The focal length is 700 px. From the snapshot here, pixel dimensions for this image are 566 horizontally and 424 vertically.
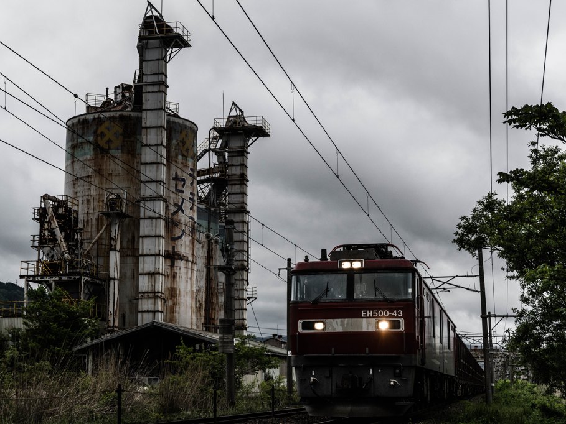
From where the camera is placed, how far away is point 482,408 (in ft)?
72.3

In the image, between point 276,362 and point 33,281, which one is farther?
point 33,281

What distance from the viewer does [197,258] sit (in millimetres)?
60244

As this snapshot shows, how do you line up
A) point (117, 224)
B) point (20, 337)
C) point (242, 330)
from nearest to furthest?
1. point (20, 337)
2. point (117, 224)
3. point (242, 330)

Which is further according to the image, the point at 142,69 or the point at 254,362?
the point at 142,69

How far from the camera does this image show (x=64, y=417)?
595 inches

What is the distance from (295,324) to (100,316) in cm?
3535

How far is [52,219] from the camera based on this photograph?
161 ft

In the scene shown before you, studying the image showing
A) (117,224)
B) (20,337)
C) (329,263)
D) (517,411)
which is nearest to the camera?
(329,263)

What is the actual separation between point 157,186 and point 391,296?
33771 millimetres

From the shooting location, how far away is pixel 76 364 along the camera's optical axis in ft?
59.1

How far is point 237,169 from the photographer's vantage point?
64283 mm

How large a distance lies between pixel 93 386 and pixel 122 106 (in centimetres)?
3956

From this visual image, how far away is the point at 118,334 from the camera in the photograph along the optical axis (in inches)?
1634

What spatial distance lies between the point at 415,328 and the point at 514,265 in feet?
48.8

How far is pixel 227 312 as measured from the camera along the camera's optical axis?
81.3ft

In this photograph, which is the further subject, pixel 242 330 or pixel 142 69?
pixel 242 330

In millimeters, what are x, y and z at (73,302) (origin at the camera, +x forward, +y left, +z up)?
(46261, 13763, -5942)

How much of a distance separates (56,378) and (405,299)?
26.8 feet

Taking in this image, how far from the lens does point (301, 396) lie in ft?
54.7

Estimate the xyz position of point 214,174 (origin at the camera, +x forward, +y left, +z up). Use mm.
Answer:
(67551, 6571, 3613)

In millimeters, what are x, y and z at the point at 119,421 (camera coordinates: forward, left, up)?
(15074, 3502, -4480)

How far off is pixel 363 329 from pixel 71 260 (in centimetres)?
3599
